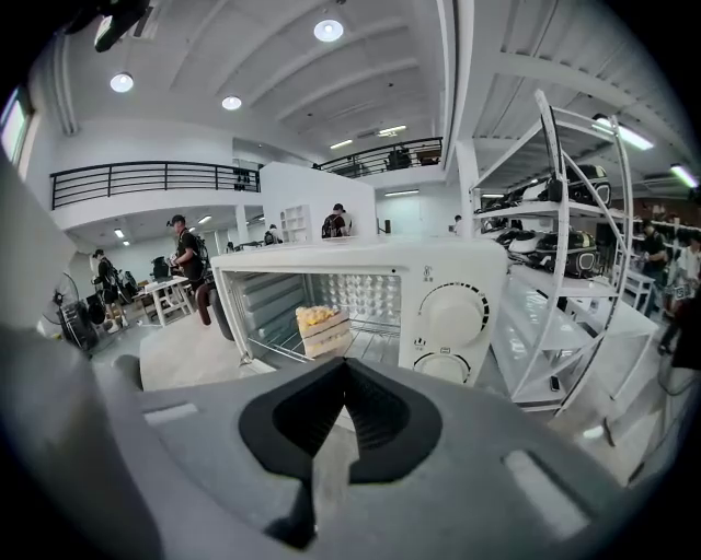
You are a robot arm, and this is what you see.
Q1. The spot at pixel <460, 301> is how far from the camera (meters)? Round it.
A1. Estimated at 0.10 meters.

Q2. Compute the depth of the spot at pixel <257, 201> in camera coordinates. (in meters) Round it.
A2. The spot at pixel <257, 201> sits about 4.97 meters away.

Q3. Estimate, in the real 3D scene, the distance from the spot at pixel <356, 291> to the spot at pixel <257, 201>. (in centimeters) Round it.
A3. They're about 608 centimeters apart.

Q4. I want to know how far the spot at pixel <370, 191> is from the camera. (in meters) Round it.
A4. Looks like 3.48 meters.

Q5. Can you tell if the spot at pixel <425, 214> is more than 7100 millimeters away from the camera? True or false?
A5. False.

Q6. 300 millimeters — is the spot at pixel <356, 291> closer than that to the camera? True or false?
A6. False.

